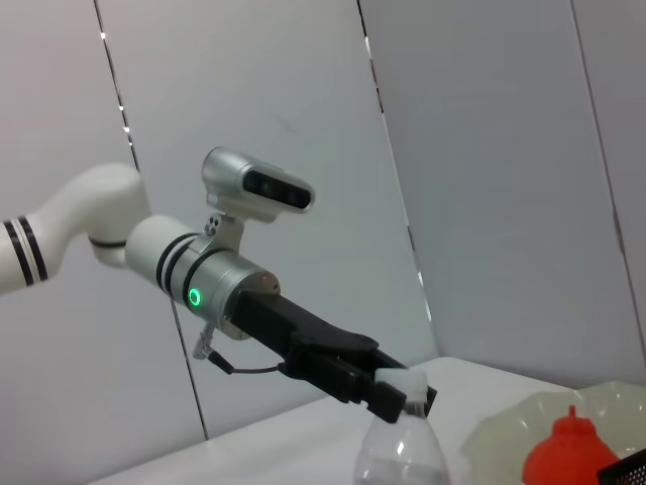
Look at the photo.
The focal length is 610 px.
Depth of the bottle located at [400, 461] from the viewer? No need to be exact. 44 centimetres
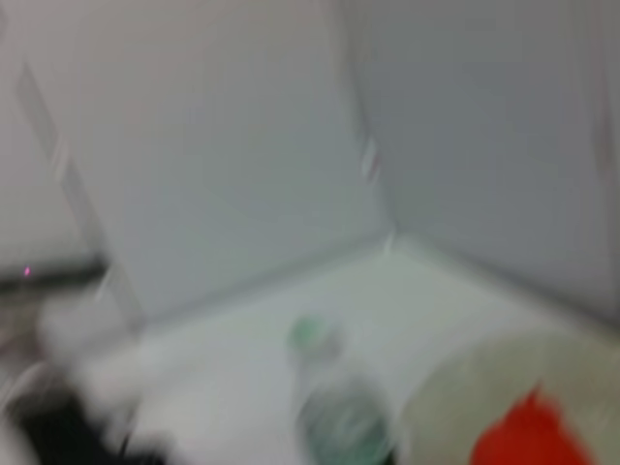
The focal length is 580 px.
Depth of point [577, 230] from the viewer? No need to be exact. 57 centimetres
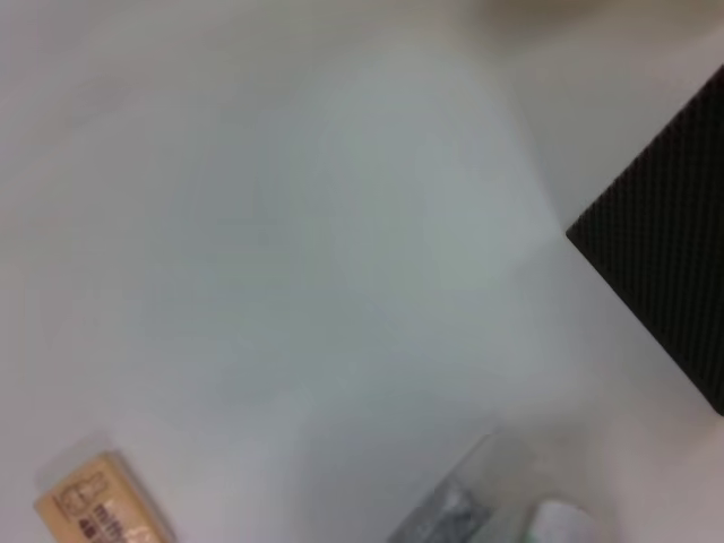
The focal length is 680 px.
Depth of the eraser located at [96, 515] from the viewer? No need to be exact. 18 centimetres
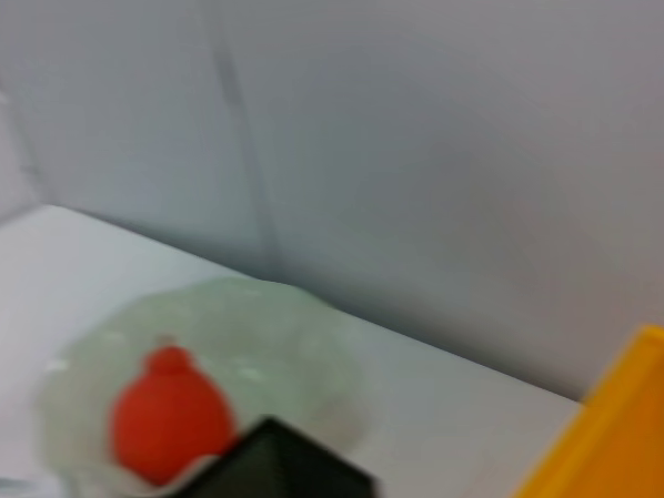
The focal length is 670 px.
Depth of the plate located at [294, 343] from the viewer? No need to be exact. 53 centimetres
